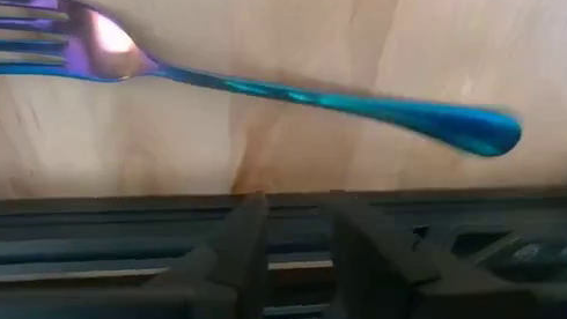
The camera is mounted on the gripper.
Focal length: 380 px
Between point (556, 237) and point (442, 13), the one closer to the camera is point (442, 13).
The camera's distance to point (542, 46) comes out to 4.7 inches.
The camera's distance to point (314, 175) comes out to 5.8 inches.
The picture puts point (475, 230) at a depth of 5.7 inches.
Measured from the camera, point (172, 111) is 4.7 inches away.
